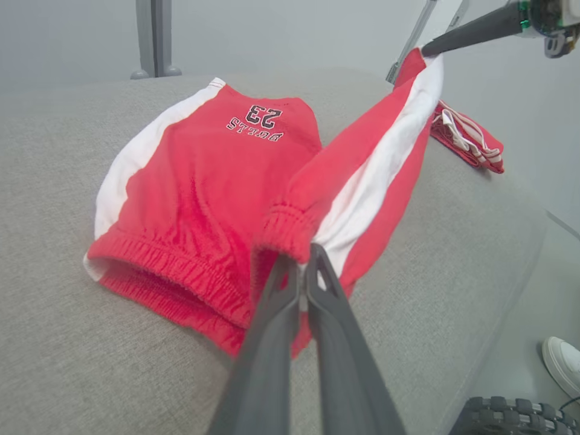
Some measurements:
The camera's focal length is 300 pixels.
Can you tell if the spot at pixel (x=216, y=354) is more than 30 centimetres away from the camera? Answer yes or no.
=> no
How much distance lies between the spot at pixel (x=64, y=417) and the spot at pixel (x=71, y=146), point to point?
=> around 20.9 centimetres
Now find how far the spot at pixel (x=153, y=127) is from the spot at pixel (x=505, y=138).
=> around 118.3 centimetres
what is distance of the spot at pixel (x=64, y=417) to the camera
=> around 14.0 centimetres
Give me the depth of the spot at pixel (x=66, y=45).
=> around 51.7 centimetres
